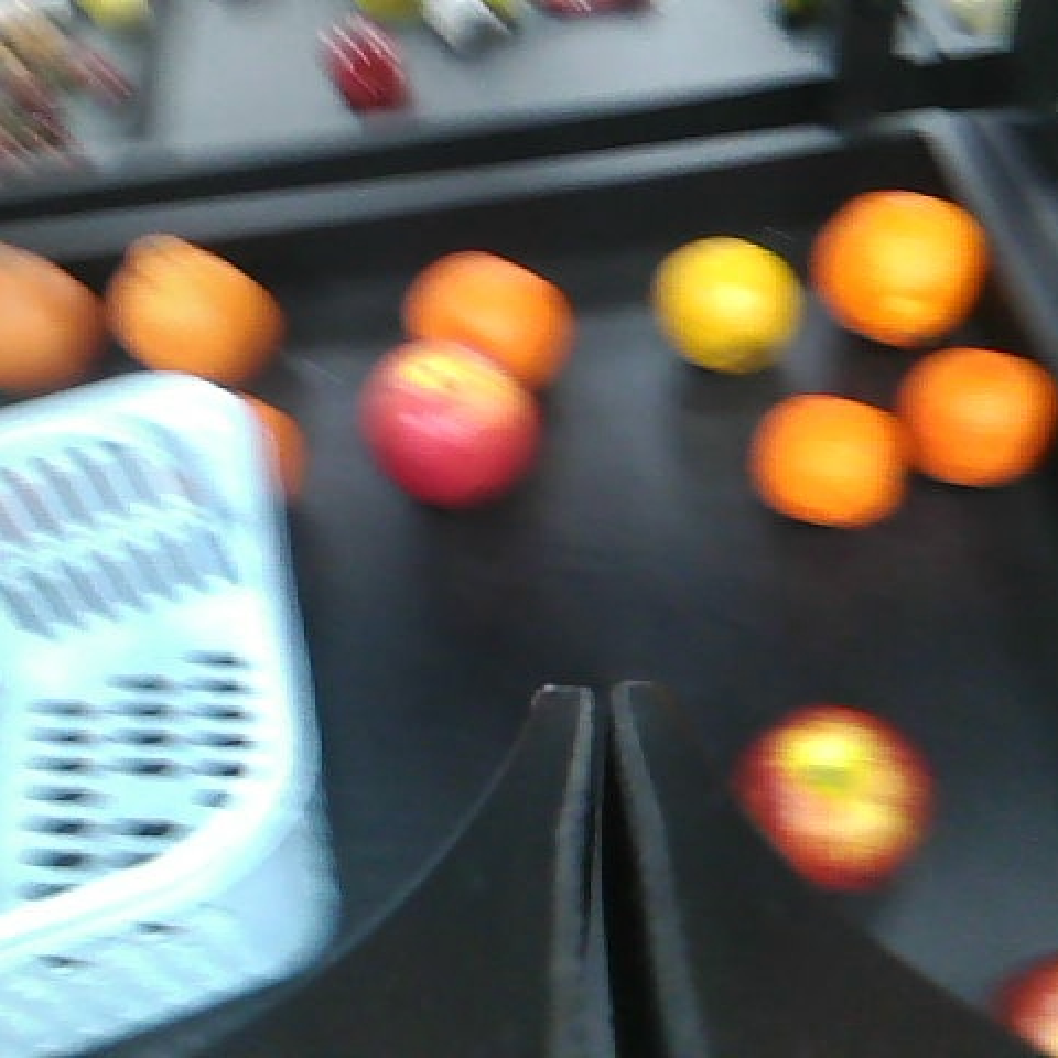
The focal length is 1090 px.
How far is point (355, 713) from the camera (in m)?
0.58
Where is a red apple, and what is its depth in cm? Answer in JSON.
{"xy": [834, 783], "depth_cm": 43.6}
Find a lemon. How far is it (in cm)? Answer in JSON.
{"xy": [726, 298], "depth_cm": 66.9}
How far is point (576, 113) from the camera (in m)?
0.86
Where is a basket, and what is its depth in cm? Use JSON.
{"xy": [109, 847], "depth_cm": 53.4}
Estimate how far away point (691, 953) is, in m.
0.07
